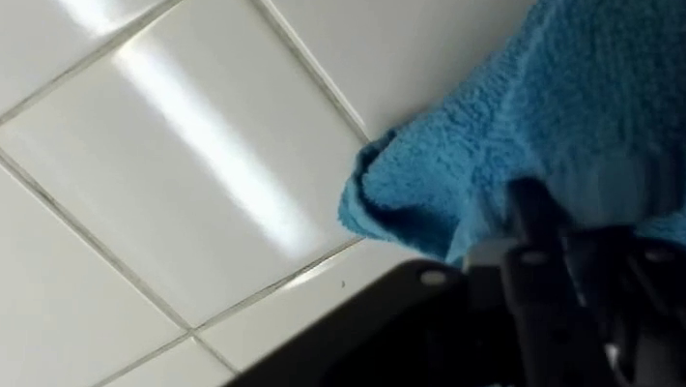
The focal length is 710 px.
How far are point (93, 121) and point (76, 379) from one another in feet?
0.419

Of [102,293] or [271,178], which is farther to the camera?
[102,293]

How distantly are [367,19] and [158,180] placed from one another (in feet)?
0.328

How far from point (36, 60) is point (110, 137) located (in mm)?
35

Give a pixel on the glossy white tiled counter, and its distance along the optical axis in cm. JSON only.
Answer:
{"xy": [100, 253], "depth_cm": 29.3}

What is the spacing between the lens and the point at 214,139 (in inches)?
10.36

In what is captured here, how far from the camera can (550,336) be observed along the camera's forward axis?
0.097 metres

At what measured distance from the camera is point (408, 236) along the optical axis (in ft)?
0.789

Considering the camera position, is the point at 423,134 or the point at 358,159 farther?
the point at 358,159

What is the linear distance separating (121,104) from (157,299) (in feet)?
0.284

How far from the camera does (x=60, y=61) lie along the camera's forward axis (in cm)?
25.2

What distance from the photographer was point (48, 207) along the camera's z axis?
0.929 ft

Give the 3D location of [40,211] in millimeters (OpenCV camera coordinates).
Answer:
(-112, 6, 285)

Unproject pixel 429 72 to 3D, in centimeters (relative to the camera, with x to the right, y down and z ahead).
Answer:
(3.0, -4.2, 24.3)

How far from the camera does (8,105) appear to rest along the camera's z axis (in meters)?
0.262

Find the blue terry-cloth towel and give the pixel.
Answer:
[659, 69]

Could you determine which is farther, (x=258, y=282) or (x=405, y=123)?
(x=258, y=282)

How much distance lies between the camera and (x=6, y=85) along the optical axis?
258 millimetres

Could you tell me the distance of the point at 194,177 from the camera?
0.272m
